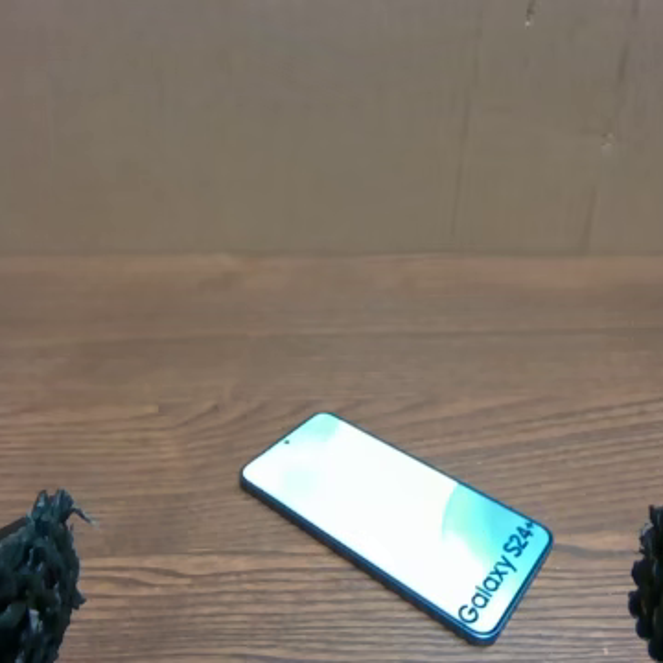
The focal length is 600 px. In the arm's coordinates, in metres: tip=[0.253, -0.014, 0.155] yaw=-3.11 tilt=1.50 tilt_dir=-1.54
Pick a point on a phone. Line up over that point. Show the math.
Phone: at (441, 542)
Going straight down, the gripper lands: below the image
Offset right in the image ≈ 0.045 m
Offset up in the image ≈ 0.139 m
Image right, in the arm's axes = (cos(yaw), sin(yaw)) = (cos(-3.11), sin(-3.11)) = (-1.000, -0.032)
Image up, in the arm's axes = (-sin(yaw), cos(yaw)) = (0.032, -1.000)
Move = offset right × image right + offset up × image up = 0.045 × (-1.000, -0.032) + 0.139 × (0.032, -1.000) = (-0.041, -0.140) m
New position = tip + move = (0.253, -0.014) + (-0.041, -0.140) = (0.212, -0.154) m
Distance to move = √((-0.041)² + (-0.140)²) = 0.146 m
Lined up before moving (within 0.02 m)? 0.146 ≥ 0.02, so no
